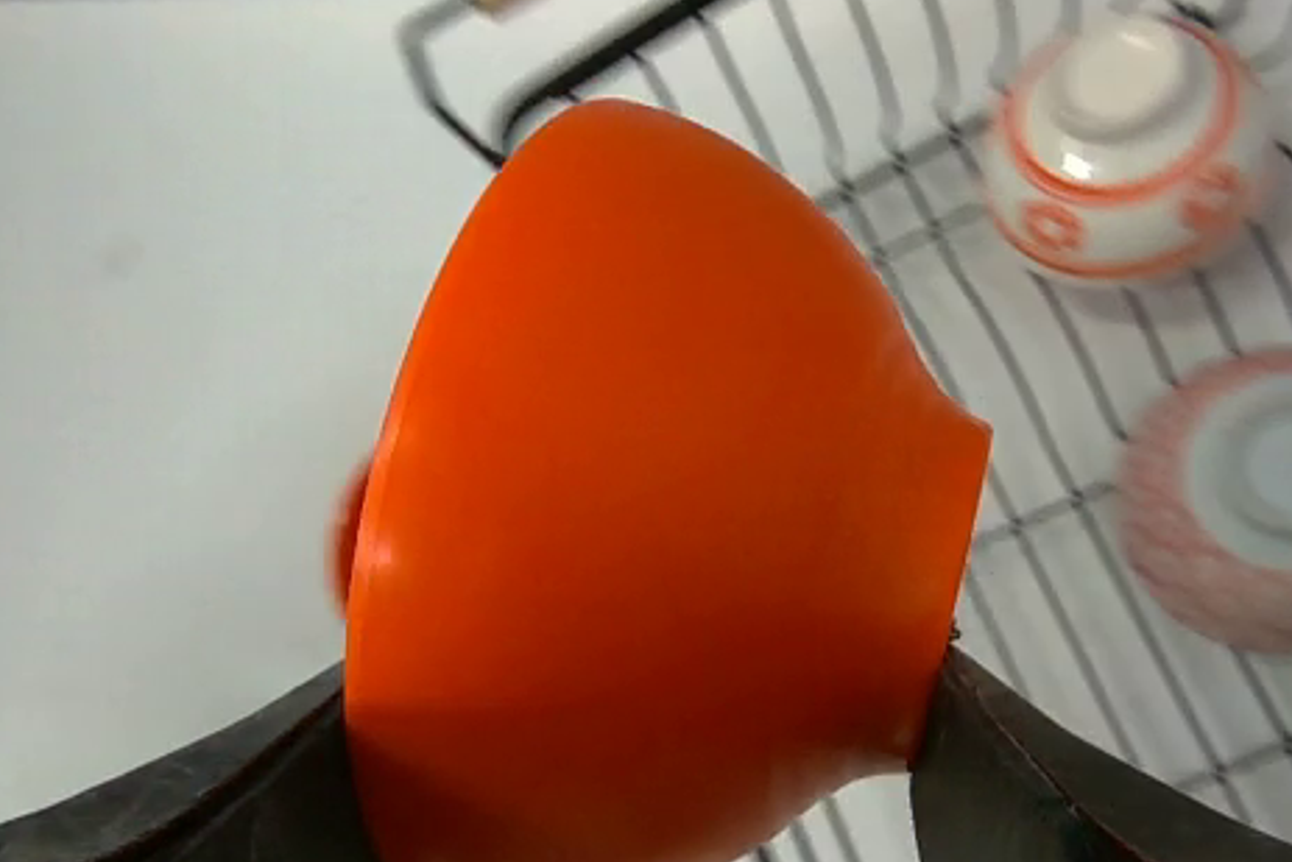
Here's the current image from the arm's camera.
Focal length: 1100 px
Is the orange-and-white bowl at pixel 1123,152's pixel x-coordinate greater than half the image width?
yes

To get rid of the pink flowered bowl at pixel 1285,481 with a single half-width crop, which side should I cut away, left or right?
right

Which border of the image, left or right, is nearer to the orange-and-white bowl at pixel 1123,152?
right

